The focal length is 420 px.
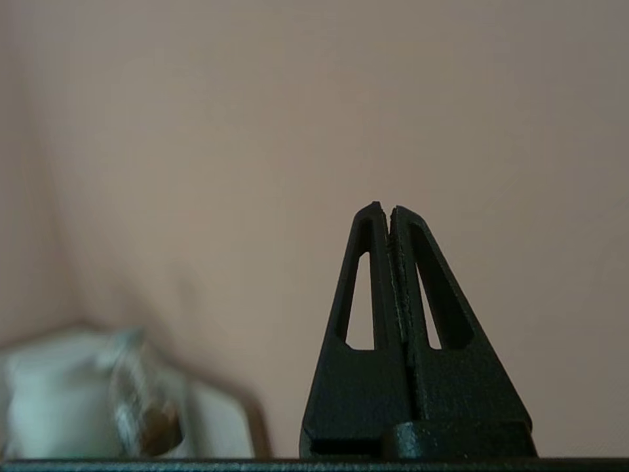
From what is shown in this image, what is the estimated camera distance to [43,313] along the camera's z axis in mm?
782

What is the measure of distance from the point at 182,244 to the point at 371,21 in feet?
1.063

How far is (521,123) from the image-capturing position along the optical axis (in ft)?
0.658

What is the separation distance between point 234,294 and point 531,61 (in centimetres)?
33.4

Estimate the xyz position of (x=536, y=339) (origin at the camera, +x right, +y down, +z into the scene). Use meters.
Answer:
(0.125, 0.058, 0.224)

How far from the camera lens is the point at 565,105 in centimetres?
18.5

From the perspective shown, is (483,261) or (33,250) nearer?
(483,261)

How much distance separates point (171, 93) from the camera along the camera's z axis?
42.1cm

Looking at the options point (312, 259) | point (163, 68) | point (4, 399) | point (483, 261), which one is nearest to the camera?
point (483, 261)

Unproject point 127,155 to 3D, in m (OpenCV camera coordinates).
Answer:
(-0.219, -0.096, 0.523)

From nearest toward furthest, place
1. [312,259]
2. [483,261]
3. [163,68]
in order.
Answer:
[483,261] < [312,259] < [163,68]

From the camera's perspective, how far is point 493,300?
0.236 m

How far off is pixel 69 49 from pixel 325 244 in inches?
18.43

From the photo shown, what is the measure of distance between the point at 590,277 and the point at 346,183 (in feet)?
0.526

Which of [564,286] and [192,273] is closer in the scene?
[564,286]

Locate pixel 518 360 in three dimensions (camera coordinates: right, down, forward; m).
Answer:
(0.119, 0.073, 0.234)

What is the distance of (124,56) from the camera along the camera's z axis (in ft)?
1.542

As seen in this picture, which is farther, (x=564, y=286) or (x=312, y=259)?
(x=312, y=259)

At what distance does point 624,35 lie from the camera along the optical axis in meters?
0.163

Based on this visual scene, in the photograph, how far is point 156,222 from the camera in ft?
1.680

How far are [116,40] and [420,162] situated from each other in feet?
1.281

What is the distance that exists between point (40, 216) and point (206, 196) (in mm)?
501

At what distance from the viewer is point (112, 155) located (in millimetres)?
555
